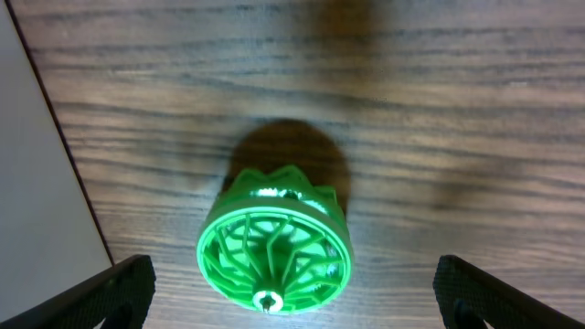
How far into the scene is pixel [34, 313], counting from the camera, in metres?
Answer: roughly 0.059 metres
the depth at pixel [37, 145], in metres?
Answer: roughly 0.094 metres
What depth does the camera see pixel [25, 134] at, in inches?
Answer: roughly 3.5 inches
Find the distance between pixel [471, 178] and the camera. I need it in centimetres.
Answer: roughly 10.0 centimetres
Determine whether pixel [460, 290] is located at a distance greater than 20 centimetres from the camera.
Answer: no
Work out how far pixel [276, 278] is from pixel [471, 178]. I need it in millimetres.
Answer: roughly 73 millimetres
